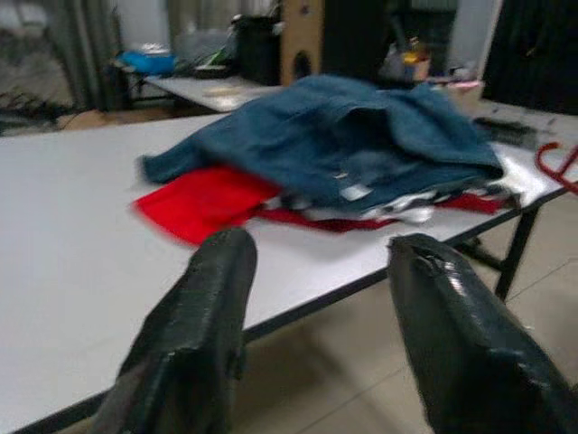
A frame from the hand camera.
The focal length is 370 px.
Question: In terms of depth, which comes first from the camera: the spot at (x=302, y=302) or the spot at (x=173, y=168)?
Answer: the spot at (x=302, y=302)

Question: What's the depth to the spot at (x=259, y=131), in cm?
Answer: around 44.7 centimetres

Question: Say the depth of the spot at (x=206, y=99). [cm]
Answer: around 101.6 centimetres

Question: How much distance separates the camera from the spot at (x=334, y=275), in cm?
Answer: around 33.0 centimetres

Question: Is the spot at (x=358, y=99) less than 91 centimetres out from the lens?
Answer: yes

Question: From the camera, how far is the spot at (x=397, y=95), in cm?
Answer: around 52.4 centimetres

